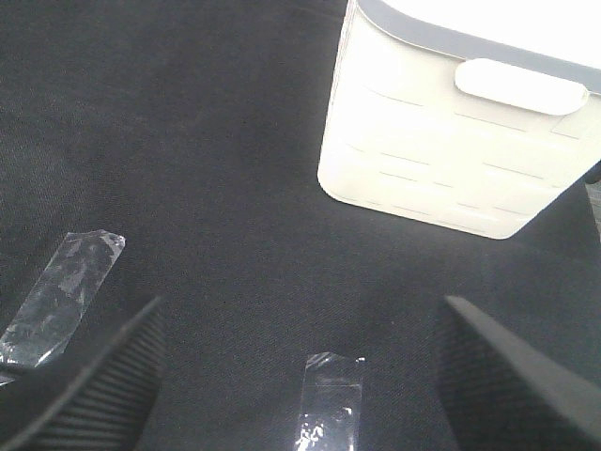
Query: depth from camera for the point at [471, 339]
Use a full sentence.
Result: The z-distance from the camera to the point at [471, 339] is 100 millimetres.
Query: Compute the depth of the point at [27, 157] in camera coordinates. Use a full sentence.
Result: In this image, the depth of the point at [27, 157] is roughly 424 millimetres.
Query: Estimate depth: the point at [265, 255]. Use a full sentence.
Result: Relative to the camera, the point at [265, 255] sits at a depth of 410 millimetres.
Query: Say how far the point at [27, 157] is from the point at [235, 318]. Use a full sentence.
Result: The actual distance between the point at [27, 157] and the point at [235, 318] is close to 240 millimetres.
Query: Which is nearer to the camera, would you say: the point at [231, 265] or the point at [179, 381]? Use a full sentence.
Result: The nearer to the camera, of the point at [231, 265] and the point at [179, 381], is the point at [179, 381].
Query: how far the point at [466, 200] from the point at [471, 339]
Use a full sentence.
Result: The segment joining the point at [466, 200] and the point at [471, 339] has a length of 354 millimetres.
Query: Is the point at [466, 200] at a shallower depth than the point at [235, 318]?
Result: No.
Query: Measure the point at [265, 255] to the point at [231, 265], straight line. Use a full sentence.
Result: The distance from the point at [265, 255] to the point at [231, 265] is 31 millimetres.
